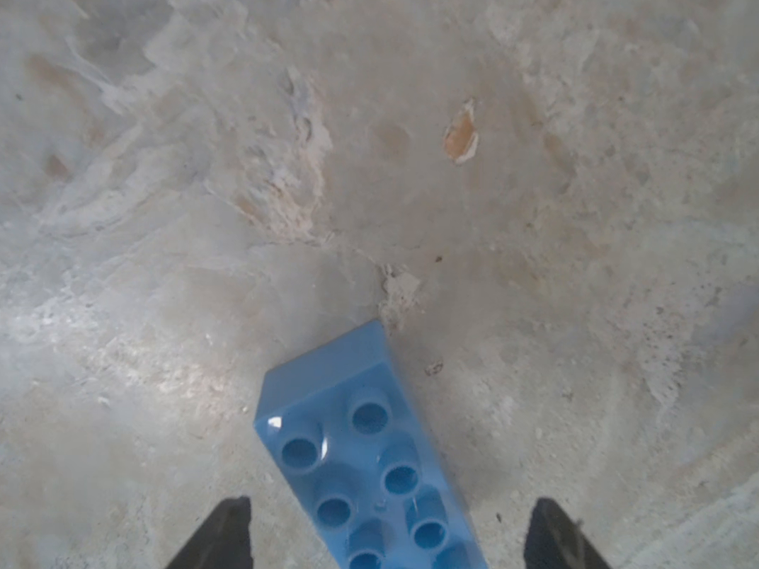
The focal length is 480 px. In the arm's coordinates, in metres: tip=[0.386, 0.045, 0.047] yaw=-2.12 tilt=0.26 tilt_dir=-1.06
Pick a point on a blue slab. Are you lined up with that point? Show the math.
Blue slab: at (335, 424)
Spot straight below the gripper: (381, 485)
Gap right in the image ≈ -0.009 m
Gap up in the image ≈ 0.013 m
Image right, in the arm's axes = (cos(yaw), sin(yaw)) = (cos(-2.12), sin(-2.12)) = (-0.522, -0.853)
Image up, in the arm's axes = (-sin(yaw), cos(yaw)) = (0.853, -0.522)
Move = gap right × image right + gap up × image up = -0.009 × (-0.522, -0.853) + 0.013 × (0.853, -0.522) = (0.016, 0.001) m
New position = tip + move = (0.386, 0.045) + (0.016, 0.001) = (0.402, 0.046) m
Distance to move = √(0.016² + 0.001²) = 0.016 m
Lined up (within 0.02 m)? 0.016 < 0.02, so yes
